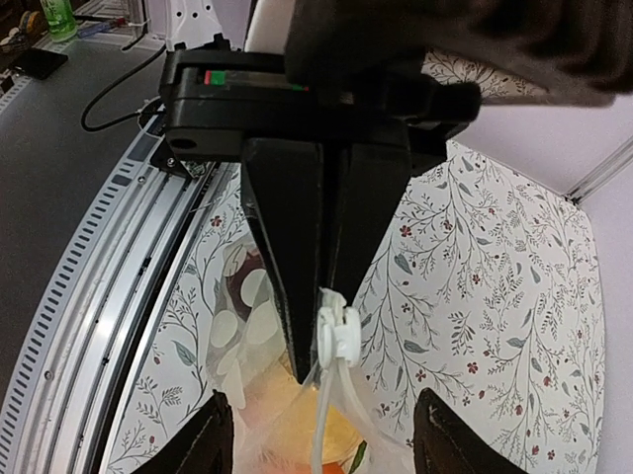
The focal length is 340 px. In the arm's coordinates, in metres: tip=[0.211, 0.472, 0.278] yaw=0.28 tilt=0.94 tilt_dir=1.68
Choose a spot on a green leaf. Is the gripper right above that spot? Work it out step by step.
Green leaf: pixel (185, 355)
Where the gripper would land: (266, 400)
Gap right in the picture: about -0.088 m
Gap up in the picture: about 0.044 m
Picture right, in the arm's axes = (cos(yaw), sin(yaw)) = (cos(0.28), sin(0.28)) = (0.961, 0.276)
Picture up, in the arm's axes = (-sin(yaw), cos(yaw)) = (-0.276, 0.961)
Move = gap right * picture right + gap up * picture up = -0.088 * (0.961, 0.276) + 0.044 * (-0.276, 0.961) = (-0.097, 0.018) m
Target = tip + move = (0.211, 0.472) + (-0.097, 0.018) = (0.114, 0.490) m
Length of the move = sqrt((-0.097)^2 + 0.018^2) = 0.099 m
Lined up (within 0.02 m)? 0.099 >= 0.02, so no
